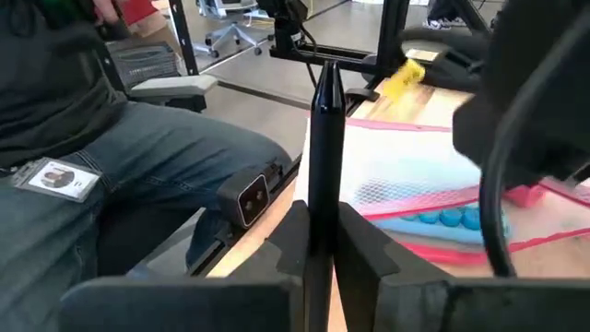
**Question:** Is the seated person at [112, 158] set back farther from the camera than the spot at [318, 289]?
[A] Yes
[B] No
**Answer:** [A]

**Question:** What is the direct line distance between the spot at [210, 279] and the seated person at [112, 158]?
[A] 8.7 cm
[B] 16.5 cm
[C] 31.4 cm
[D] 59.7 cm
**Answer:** [D]

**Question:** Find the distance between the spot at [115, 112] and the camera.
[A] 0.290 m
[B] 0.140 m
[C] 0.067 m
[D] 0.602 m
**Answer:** [D]

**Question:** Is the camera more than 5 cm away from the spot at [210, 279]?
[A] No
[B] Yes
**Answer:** [A]

